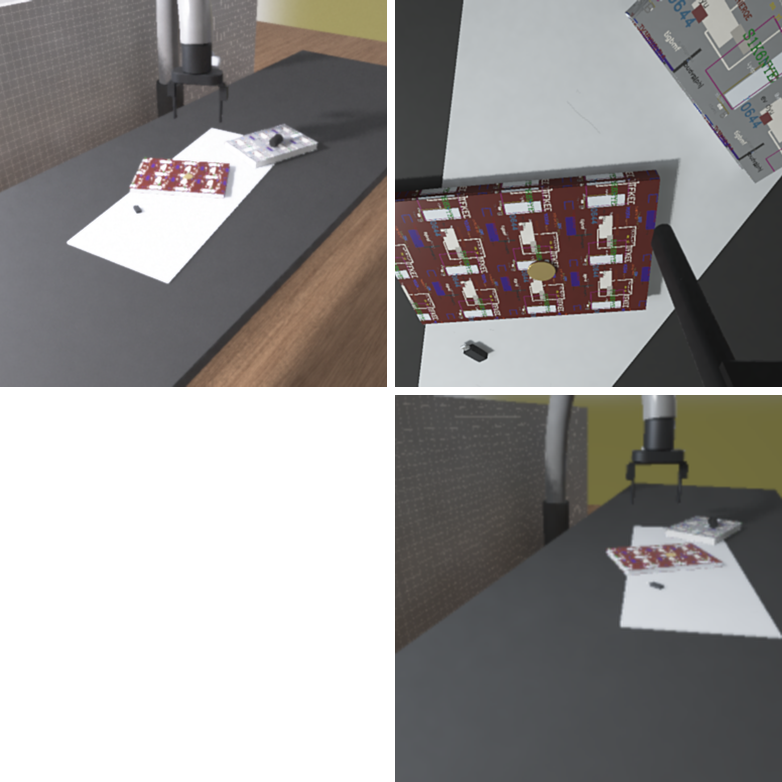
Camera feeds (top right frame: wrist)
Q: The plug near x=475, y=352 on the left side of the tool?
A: yes
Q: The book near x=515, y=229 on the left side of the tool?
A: yes
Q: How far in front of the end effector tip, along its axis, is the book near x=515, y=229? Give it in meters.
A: 0.088
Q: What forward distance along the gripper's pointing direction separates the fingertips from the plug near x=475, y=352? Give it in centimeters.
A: 9.7
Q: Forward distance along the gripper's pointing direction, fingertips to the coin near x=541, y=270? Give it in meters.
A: 0.087
